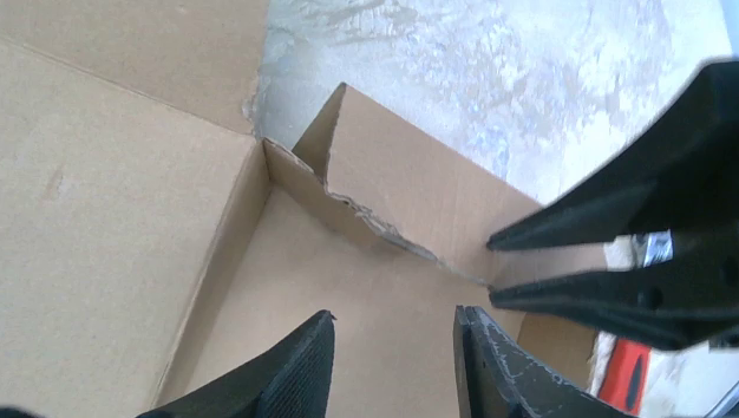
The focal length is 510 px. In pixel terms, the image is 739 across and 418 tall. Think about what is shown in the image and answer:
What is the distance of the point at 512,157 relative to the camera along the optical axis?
1.073ft

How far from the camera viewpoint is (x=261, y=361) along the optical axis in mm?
102

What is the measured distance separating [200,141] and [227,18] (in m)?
0.042

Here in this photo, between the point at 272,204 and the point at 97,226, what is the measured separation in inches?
3.46

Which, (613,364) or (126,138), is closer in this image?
(126,138)

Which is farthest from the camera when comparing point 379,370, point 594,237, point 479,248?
point 379,370

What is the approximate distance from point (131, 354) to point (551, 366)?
220 mm

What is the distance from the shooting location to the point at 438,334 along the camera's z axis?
0.286 metres

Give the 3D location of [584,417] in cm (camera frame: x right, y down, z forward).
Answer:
(3.0, 2.9, 6.7)

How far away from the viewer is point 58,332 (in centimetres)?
16.7

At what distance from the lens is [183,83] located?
18.2 centimetres

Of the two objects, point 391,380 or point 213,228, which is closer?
point 213,228

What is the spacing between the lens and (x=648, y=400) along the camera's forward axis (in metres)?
0.369

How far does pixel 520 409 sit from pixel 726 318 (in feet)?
0.364

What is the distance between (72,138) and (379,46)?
16.7 centimetres

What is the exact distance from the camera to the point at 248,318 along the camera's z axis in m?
0.241

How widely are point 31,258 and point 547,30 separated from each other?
1.080 ft

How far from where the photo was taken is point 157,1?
170 millimetres

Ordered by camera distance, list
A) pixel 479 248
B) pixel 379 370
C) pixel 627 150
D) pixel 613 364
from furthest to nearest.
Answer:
pixel 613 364 → pixel 379 370 → pixel 479 248 → pixel 627 150

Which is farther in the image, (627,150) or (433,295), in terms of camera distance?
(433,295)

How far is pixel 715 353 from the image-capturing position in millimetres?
418

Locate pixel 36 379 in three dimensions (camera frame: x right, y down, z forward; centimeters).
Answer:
(-10.1, 5.2, 16.4)

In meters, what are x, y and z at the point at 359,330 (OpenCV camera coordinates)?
(-0.005, 0.063, 0.265)
